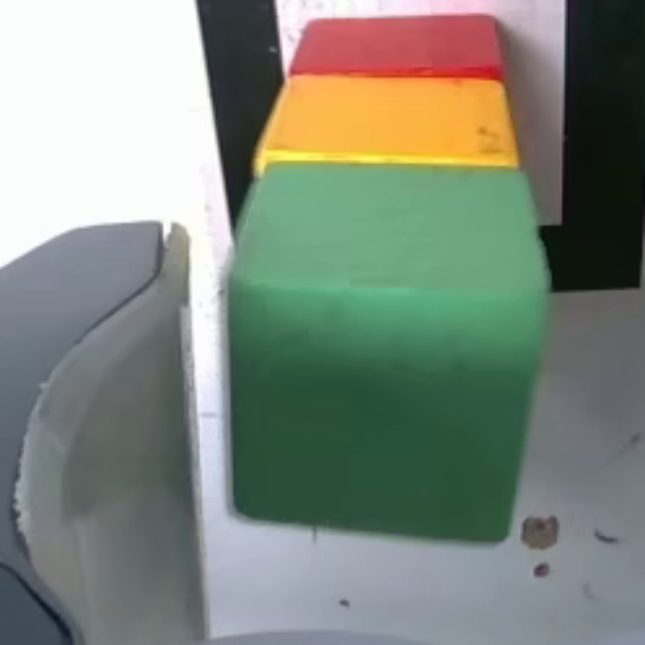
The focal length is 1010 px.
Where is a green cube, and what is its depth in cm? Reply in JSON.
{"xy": [387, 283], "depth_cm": 12.2}
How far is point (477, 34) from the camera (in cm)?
20.6
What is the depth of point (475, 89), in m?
0.182
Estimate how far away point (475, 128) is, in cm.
16.4
